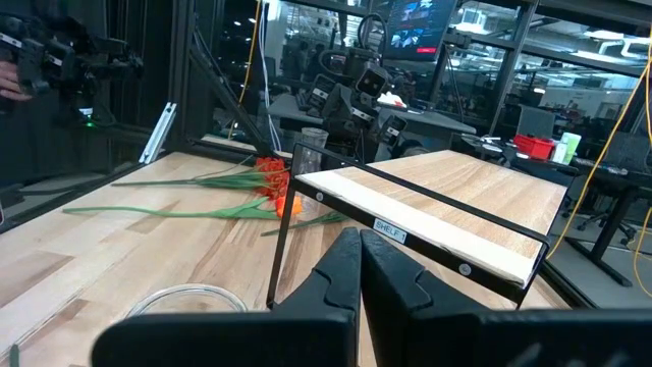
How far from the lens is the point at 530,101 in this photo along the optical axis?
359.4 centimetres

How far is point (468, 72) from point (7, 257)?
151.75 inches

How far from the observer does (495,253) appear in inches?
9.11

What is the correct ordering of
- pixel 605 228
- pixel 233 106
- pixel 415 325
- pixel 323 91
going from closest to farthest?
pixel 415 325 < pixel 323 91 < pixel 233 106 < pixel 605 228

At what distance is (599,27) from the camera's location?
3368 millimetres

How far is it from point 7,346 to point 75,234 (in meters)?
0.167

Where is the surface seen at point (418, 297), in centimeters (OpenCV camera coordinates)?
(1.6, 2.1, 6.2)

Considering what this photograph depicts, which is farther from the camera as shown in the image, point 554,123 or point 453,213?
point 554,123

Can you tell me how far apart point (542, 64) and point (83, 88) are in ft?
13.319

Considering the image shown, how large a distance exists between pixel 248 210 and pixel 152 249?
166 millimetres

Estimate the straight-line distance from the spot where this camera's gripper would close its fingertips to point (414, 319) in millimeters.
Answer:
53

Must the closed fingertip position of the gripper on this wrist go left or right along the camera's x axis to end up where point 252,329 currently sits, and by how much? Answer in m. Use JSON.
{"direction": "left", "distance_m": 0.019}

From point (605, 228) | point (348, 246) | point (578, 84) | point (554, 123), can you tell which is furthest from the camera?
point (578, 84)

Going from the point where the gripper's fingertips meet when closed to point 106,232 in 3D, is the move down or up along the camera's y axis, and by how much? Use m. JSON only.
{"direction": "down", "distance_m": 0.043}

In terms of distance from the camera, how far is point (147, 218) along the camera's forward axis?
460 mm

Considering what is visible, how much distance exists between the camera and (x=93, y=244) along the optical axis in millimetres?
383

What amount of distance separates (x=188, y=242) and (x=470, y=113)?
12.217 feet

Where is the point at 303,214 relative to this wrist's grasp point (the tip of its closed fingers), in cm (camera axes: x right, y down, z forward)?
(-6.2, 3.6, 46.8)

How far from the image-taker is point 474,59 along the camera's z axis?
3469 mm

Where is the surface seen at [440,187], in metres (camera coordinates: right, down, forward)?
(0.118, 0.004, 0.361)

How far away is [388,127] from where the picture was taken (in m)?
0.590

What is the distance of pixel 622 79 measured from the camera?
351.8cm

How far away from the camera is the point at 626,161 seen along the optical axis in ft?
9.175

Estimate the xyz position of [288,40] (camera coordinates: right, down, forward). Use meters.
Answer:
(-0.440, -1.440, 3.309)

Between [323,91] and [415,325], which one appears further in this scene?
[323,91]

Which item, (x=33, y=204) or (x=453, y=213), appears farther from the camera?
(x=33, y=204)

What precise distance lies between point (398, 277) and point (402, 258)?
0.011 meters
